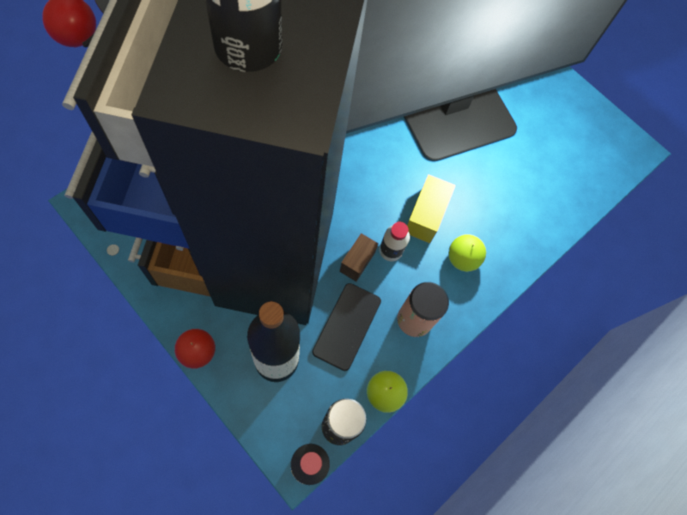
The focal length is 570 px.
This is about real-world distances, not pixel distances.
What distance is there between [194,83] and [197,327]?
23.02 inches

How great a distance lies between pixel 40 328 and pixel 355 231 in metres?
1.094

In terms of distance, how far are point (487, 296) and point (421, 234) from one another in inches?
6.66

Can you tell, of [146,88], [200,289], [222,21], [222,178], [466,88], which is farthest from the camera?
[466,88]

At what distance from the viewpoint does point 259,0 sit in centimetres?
43.5

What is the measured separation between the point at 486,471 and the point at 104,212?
1213 mm

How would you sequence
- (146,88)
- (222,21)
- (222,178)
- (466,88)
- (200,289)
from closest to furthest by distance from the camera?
(222,21) < (146,88) < (222,178) < (200,289) < (466,88)

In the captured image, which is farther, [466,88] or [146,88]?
[466,88]

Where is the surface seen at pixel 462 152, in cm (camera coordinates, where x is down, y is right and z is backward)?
(-21.6, 24.4, -117.4)

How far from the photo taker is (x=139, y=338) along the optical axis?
1.675 m

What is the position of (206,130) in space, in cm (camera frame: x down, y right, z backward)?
(-10.8, -11.6, -48.6)

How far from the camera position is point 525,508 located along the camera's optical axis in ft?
3.501

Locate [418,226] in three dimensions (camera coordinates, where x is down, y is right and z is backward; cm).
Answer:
(-5.8, 13.9, -105.7)

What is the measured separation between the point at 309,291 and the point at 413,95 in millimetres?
451

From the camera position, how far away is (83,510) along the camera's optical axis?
1.501 m

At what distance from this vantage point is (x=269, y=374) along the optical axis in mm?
914

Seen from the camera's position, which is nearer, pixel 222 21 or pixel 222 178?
pixel 222 21

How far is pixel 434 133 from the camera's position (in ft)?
3.874

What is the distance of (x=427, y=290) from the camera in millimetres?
935

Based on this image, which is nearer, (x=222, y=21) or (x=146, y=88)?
(x=222, y=21)

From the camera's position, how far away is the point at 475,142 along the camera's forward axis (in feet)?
3.878

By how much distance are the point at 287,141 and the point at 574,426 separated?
105.7 centimetres

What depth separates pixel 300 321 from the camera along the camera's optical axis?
3.285 ft
